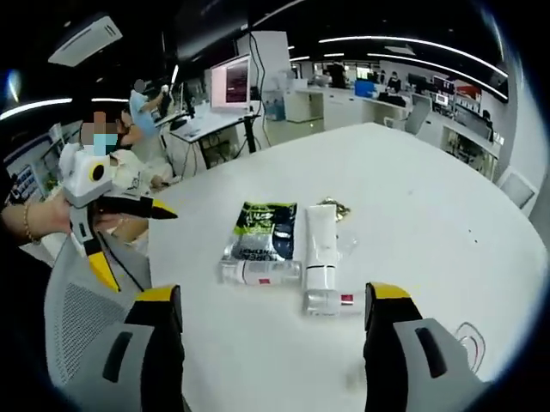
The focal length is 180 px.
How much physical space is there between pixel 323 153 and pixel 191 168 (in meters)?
1.624

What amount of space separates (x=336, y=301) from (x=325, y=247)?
0.089m

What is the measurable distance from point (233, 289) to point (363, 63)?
20.014 feet

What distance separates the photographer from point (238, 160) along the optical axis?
61.4 centimetres

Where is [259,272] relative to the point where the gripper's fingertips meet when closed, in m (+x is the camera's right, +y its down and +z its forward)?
(-0.030, 0.036, 0.114)

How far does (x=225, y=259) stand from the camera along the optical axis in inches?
11.67

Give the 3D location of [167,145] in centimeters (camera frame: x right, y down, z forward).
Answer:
(-110.9, -65.2, 161.6)

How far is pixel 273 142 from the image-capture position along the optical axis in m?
2.729

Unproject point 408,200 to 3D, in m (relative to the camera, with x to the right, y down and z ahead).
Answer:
(0.329, -0.016, 0.350)

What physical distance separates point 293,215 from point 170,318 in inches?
12.27

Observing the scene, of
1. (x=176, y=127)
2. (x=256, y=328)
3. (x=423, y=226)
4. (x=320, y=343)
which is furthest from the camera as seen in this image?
(x=176, y=127)

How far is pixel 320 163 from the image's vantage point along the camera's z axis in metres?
0.524

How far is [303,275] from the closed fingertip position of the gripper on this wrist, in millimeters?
145

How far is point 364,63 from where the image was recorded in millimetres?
3565

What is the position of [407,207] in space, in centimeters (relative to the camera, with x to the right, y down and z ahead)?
(31.0, 0.0, 33.4)

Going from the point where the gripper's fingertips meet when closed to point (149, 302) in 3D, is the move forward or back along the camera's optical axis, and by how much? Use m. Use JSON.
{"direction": "back", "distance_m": 0.057}

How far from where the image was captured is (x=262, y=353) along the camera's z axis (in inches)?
6.88

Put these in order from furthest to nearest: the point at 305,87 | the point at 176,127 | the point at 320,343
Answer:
the point at 305,87
the point at 176,127
the point at 320,343

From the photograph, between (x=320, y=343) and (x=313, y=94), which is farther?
(x=313, y=94)

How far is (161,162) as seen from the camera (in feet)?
5.038

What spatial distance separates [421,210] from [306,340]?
1.206 ft

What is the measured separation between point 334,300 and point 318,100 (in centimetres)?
387.8

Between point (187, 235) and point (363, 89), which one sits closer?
point (187, 235)

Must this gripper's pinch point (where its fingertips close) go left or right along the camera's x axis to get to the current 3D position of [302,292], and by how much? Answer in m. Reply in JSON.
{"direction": "right", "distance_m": 0.031}

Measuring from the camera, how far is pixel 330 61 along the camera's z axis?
385.2cm

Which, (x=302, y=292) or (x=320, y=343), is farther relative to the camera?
(x=302, y=292)

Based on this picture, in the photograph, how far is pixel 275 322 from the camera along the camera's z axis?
208mm
